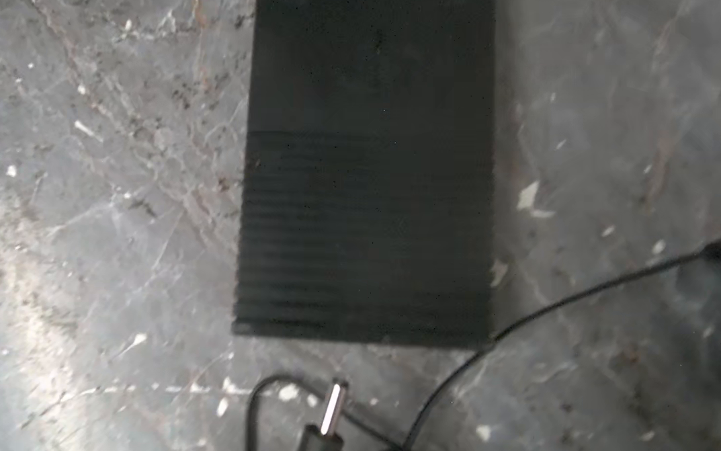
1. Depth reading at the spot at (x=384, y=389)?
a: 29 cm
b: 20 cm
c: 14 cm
c
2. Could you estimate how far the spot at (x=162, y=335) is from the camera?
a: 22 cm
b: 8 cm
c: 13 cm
c
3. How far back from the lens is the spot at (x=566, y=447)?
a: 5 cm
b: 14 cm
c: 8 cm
b
